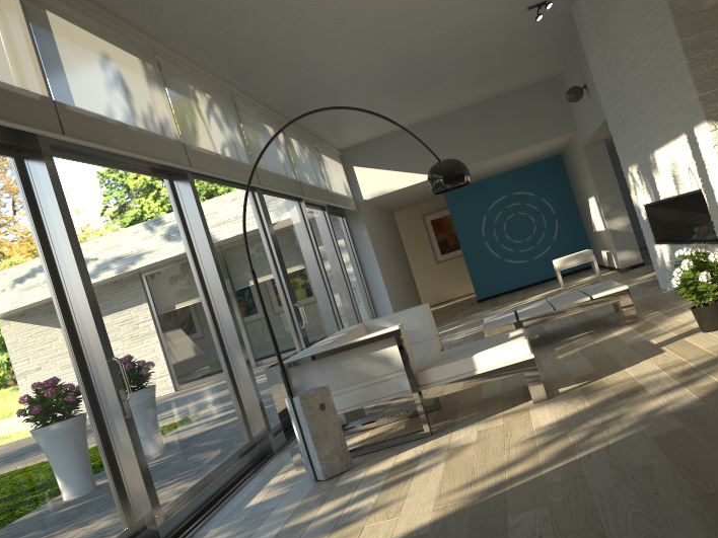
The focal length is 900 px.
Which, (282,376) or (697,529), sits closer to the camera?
(697,529)

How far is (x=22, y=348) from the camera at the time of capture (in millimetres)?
3958

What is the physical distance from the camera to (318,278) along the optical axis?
32.1ft

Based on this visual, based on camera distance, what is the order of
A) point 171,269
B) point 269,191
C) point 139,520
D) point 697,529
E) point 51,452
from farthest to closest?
point 269,191 > point 171,269 > point 139,520 > point 51,452 > point 697,529

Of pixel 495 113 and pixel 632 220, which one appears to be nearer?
pixel 495 113

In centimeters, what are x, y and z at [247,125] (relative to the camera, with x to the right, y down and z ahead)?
(-104, -135, 843)

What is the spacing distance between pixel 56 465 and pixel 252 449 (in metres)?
2.30

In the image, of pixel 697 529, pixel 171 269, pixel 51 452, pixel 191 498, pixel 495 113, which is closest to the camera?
pixel 697 529

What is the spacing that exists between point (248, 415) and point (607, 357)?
2.47m

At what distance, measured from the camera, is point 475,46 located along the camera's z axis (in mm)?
9700

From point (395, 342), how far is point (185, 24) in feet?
9.04

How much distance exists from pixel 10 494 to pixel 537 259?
14.1 m

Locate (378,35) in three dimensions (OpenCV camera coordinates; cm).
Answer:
(18, -210, 811)

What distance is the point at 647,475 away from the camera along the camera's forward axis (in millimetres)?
3169

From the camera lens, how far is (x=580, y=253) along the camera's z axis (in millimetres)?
13852

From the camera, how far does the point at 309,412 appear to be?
15.9 feet

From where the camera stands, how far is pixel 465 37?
30.2ft

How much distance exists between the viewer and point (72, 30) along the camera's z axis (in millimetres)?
4975

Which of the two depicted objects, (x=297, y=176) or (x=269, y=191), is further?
(x=297, y=176)

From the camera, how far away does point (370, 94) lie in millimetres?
10492

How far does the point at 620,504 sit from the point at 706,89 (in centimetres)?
358

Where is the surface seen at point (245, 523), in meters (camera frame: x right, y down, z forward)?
(-0.55, 1.25, 4.40)

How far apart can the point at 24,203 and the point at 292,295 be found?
156 inches
